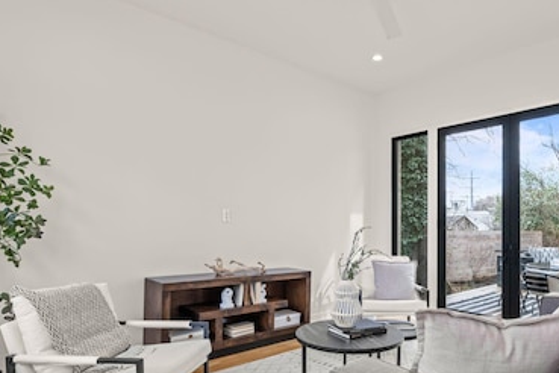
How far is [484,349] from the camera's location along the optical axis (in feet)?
3.24

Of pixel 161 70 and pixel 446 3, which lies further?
pixel 161 70

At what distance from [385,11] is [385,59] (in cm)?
164

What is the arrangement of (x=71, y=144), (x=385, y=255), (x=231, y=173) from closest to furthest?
(x=71, y=144) → (x=231, y=173) → (x=385, y=255)

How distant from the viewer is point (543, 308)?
8.44ft

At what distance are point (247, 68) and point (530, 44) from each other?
2.75 metres

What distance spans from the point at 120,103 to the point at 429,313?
311 centimetres

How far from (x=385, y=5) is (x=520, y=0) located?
1237 mm

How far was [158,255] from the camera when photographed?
11.8 feet

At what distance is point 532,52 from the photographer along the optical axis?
380 centimetres

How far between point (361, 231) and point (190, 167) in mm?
2329

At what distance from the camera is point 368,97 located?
538cm

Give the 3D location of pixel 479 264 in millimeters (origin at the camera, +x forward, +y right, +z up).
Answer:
(4215, 2208, -858)

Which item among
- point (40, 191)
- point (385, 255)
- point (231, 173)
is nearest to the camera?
point (40, 191)

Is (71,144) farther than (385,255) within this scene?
No

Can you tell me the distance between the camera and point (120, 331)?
2414 millimetres

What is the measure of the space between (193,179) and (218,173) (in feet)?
0.85

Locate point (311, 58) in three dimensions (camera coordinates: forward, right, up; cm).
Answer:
(443, 36, 131)

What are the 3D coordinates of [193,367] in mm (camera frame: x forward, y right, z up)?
(2278, -463, -1004)

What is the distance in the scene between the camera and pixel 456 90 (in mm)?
4436

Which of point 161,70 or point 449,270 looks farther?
point 449,270

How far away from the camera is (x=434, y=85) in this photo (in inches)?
184

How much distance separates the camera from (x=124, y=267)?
3.44m
